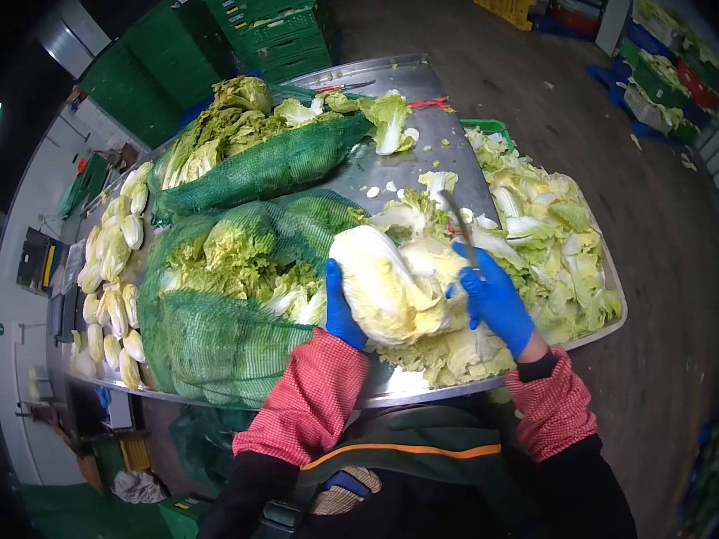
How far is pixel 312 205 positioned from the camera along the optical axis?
544 millimetres

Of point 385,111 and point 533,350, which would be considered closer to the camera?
point 533,350

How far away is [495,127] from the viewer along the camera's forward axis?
3.836ft

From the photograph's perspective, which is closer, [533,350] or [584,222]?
[533,350]

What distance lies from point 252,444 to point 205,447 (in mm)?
1318

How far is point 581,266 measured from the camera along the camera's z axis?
0.62 m

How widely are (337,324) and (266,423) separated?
168mm

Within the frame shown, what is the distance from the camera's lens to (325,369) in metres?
0.35

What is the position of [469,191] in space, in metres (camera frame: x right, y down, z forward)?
(0.262, -0.190, 0.606)

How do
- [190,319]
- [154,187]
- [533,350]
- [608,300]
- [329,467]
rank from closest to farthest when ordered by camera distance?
[329,467], [533,350], [190,319], [608,300], [154,187]

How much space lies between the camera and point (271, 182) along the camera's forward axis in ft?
2.14

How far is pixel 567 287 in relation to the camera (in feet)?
1.94

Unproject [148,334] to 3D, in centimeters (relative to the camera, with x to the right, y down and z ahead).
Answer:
(-53.2, 15.5, 52.4)

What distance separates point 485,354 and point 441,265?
0.644ft

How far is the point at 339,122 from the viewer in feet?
2.20

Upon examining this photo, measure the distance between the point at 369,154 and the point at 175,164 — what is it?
0.58 m

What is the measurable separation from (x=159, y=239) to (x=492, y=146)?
1358 millimetres

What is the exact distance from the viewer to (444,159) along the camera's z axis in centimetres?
64.8

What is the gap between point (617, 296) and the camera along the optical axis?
0.56m

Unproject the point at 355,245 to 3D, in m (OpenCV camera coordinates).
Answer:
(-0.005, -0.029, 0.340)

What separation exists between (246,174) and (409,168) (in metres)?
0.41

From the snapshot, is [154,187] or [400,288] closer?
[400,288]

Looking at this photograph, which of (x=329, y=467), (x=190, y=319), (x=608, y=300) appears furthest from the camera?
(x=608, y=300)
